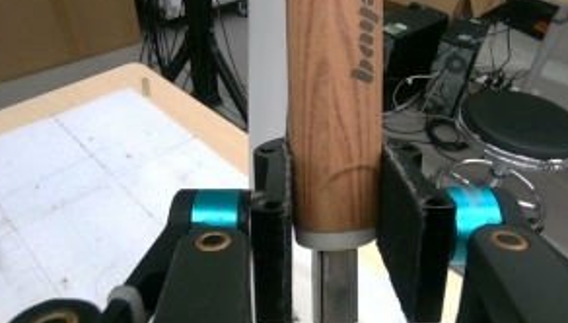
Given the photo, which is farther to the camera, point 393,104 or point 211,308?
point 393,104

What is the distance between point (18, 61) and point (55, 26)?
0.736 feet

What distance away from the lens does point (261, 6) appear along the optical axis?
0.173m

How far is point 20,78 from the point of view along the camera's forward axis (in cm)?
190.5

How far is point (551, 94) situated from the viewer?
2.062 metres

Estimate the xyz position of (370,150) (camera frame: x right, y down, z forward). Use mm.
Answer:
(19, -2, 93)

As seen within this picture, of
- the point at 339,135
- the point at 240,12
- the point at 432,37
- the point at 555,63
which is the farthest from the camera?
the point at 240,12

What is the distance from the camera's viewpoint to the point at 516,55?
2377 millimetres

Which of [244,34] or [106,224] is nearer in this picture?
[106,224]

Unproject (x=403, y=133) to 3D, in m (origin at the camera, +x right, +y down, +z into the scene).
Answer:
(0.515, -0.121, 1.811)

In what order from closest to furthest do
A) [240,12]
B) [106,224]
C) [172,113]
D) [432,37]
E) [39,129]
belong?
[106,224], [39,129], [172,113], [432,37], [240,12]

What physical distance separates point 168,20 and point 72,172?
1823 mm

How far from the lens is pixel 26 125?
0.646 meters

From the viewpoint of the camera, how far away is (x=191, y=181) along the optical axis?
0.568 metres

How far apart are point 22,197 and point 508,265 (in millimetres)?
598

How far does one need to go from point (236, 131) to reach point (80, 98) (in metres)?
0.284

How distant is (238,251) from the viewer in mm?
66

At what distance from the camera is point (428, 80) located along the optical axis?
1.777 meters

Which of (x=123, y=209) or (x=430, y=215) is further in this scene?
(x=123, y=209)

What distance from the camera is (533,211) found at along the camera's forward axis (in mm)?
1418

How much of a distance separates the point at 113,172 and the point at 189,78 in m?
1.281

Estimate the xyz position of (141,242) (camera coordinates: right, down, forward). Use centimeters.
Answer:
(-16.5, 9.3, 49.0)

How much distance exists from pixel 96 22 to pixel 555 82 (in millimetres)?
2330
